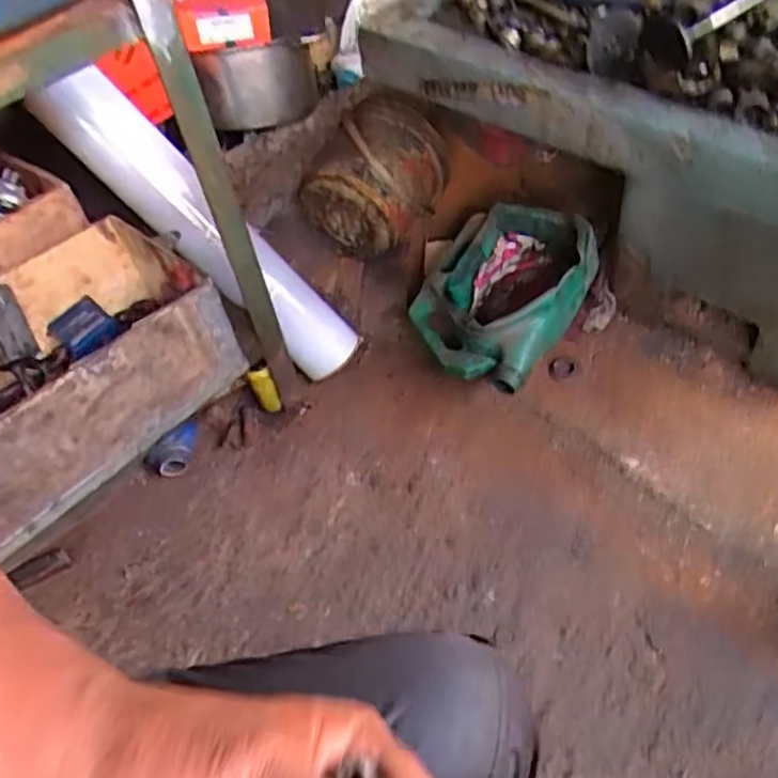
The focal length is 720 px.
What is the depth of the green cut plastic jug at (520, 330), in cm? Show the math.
Edge pixels: (580, 215), (448, 373)
Physical size ≈ 31.0 cm
Size in the image = √((580 − 448)² + (373 − 215)²) = 206 px
Distance from the camera = focal length × physical size / size in the image = 720 × 31.0 / 206 = 108.3 cm
